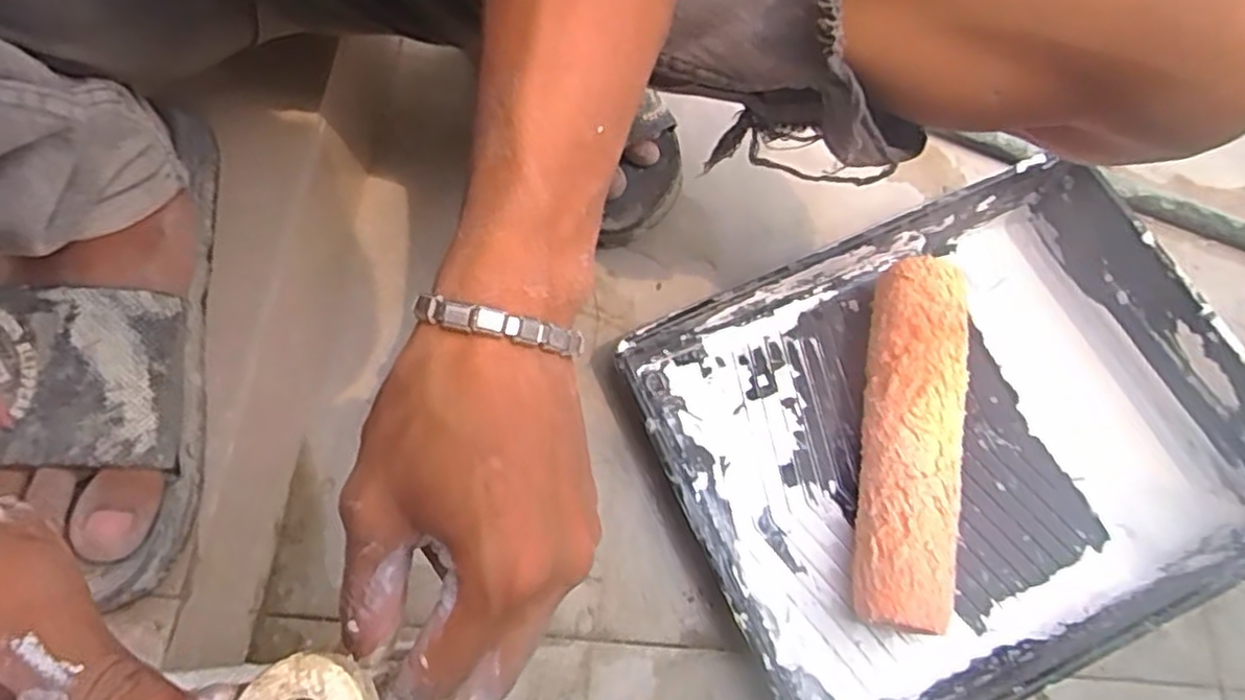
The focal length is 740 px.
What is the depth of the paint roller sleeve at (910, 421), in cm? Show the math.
Edge pixels: (927, 255), (901, 630)
True span ≈ 23.6 cm
Span in pixels = sqrt((927 - 901)^2 + (630 - 255)^2) = 376 px
Depth = focal length * true span / span in pixels = 740 * 23.6 / 376 = 46.4 cm
